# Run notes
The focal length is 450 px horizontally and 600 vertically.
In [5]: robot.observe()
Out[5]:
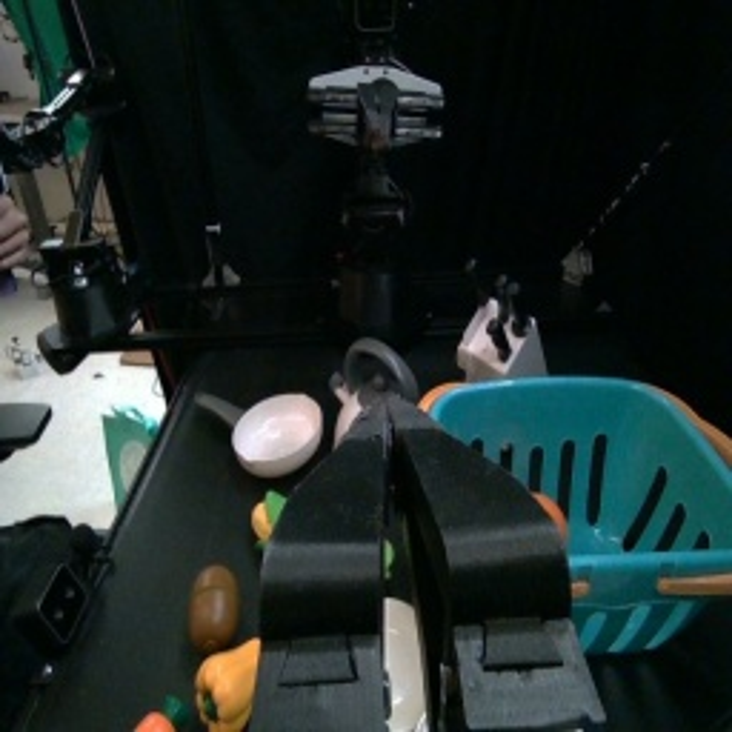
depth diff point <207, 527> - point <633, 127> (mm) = -240
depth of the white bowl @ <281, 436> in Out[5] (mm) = 606
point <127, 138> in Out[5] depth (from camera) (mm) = 838
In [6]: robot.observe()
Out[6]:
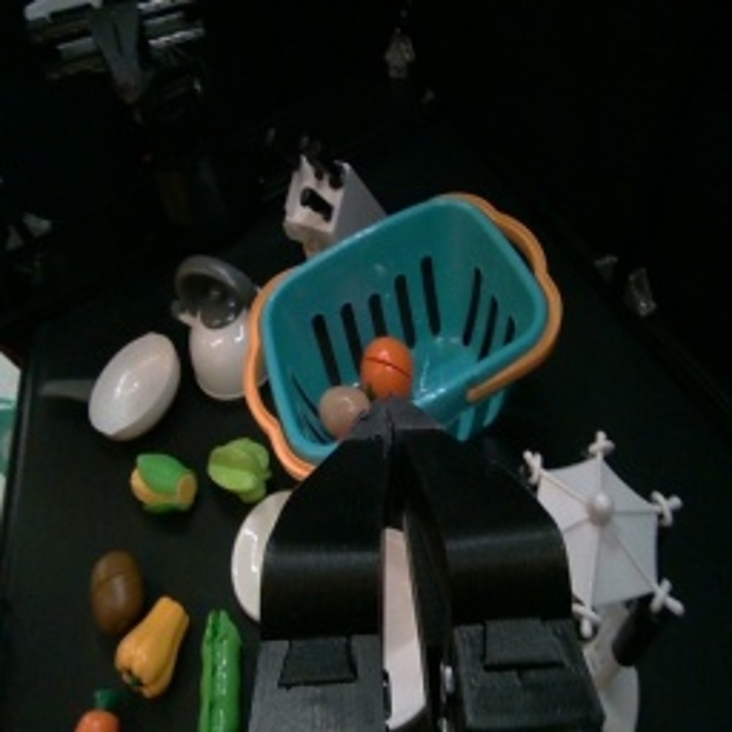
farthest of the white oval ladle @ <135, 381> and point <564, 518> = white oval ladle @ <135, 381>
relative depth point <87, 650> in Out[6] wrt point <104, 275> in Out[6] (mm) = -291
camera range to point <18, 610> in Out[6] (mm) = 475
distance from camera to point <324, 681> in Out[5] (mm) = 68
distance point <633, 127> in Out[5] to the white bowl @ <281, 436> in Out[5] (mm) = 702
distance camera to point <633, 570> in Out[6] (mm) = 206
